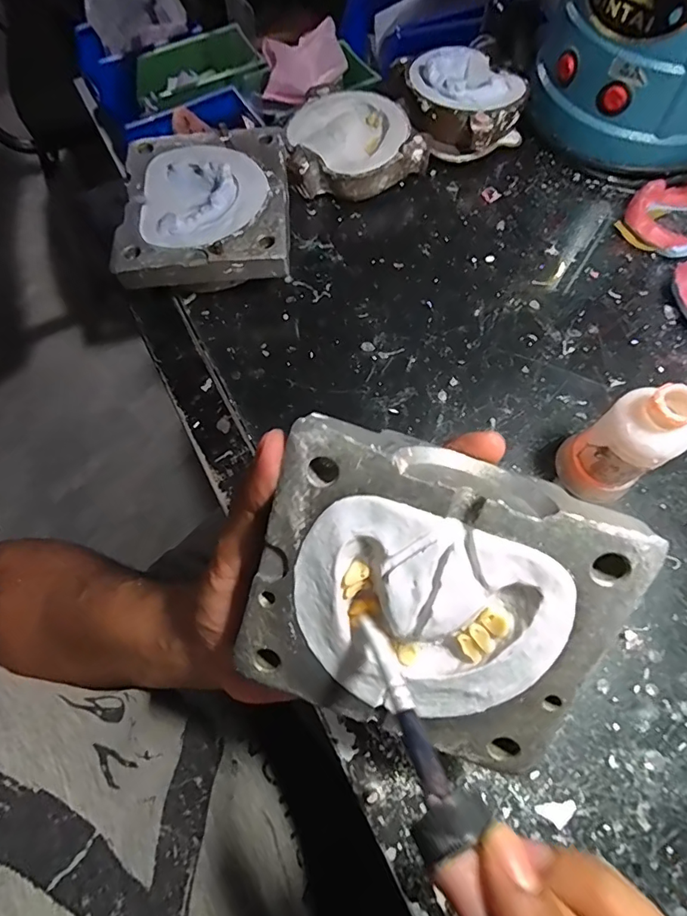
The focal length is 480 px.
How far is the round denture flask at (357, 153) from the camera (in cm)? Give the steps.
Edge pixels: (285, 144), (427, 144)
Real size ≈ 11.4 cm
Apparent size = 427 - 285 = 142 px
Depth = focal length × real size / apparent size = 480 × 11.4 / 142 = 38.5 cm
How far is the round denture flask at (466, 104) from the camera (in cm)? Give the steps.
Edge pixels: (389, 90), (528, 90)
Real size ≈ 11.4 cm
Apparent size = 528 - 389 = 139 px
Depth = focal length × real size / apparent size = 480 × 11.4 / 139 = 39.4 cm
